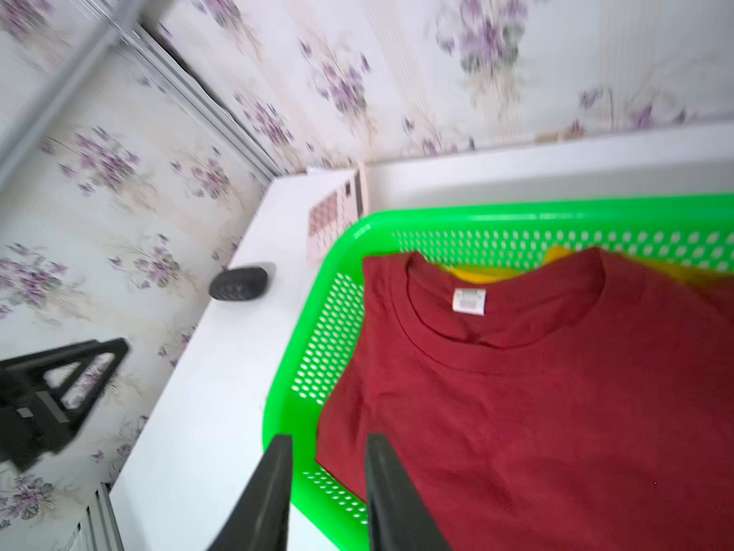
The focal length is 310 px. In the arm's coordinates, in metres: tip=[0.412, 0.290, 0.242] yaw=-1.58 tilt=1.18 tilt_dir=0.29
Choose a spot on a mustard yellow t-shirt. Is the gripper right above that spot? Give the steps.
Mustard yellow t-shirt: at (475, 273)
Going straight down, the gripper lands at: (475, 484)
Offset right in the picture ≈ 0.040 m
Offset up in the picture ≈ 0.161 m
Picture right, in the arm's axes = (cos(yaw), sin(yaw)) = (cos(-1.58), sin(-1.58)) = (-0.009, -1.000)
Picture up, in the arm's axes = (-sin(yaw), cos(yaw)) = (1.000, -0.009)
Move = offset right × picture right + offset up × picture up = 0.040 × (-0.009, -1.000) + 0.161 × (1.000, -0.009) = (0.161, -0.041) m
New position = tip + move = (0.412, 0.290) + (0.161, -0.041) = (0.573, 0.249) m
Distance to move = √(0.161² + (-0.041)²) = 0.166 m
Lined up (within 0.02 m)? 0.166 ≥ 0.02, so no
